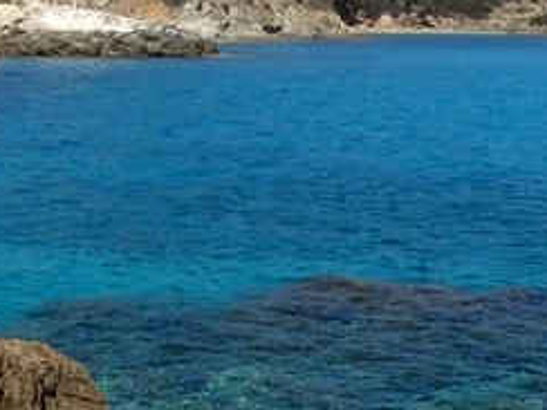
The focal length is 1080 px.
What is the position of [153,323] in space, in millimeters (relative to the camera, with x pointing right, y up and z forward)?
(-2501, -2515, 23145)

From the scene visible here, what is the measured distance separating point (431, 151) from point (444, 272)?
22.7 metres

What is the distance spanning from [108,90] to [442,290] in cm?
4917

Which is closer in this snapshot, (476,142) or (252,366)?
(252,366)

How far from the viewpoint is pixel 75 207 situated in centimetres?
3622

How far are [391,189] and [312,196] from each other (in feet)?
10.5

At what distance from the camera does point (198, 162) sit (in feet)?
151

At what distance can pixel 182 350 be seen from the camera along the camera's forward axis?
2126 cm

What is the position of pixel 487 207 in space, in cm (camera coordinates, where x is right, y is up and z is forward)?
(715, -6, 3580)

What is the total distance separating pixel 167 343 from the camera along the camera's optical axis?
2172 cm

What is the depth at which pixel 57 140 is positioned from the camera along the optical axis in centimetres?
5085

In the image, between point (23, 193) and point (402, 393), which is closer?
point (402, 393)

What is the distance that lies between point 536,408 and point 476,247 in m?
12.4

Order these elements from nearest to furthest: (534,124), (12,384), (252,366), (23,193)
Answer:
1. (12,384)
2. (252,366)
3. (23,193)
4. (534,124)

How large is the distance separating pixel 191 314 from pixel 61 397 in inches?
297

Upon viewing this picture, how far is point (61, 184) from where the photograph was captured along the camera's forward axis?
132ft

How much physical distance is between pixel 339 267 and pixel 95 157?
21.2 meters

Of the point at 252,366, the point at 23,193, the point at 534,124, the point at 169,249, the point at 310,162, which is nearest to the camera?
the point at 252,366

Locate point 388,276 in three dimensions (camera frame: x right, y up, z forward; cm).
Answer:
(285, -177, 2665)

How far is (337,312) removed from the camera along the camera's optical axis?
76.9ft

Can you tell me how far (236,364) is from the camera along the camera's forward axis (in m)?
20.3

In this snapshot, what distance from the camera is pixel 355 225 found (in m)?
33.2
